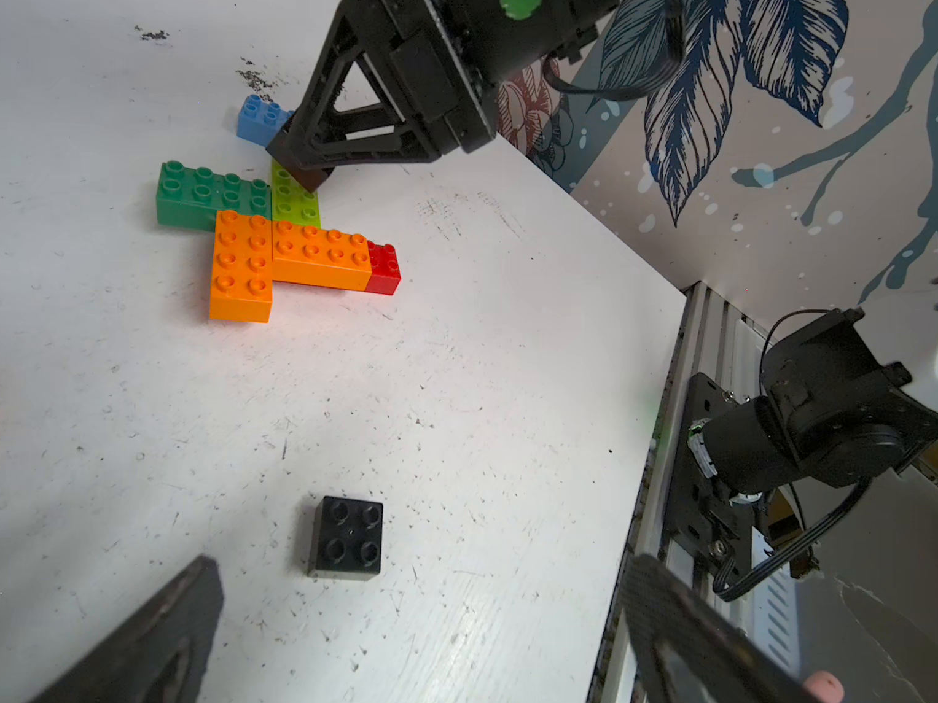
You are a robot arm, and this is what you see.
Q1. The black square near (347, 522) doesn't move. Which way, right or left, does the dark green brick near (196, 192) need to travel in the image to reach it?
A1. Right.

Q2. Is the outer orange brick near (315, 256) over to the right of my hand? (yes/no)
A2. No.

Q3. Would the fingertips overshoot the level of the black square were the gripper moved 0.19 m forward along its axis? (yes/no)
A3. Yes.

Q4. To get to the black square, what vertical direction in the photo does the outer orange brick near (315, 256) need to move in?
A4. Down.

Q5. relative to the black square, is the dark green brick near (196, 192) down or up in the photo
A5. Up.

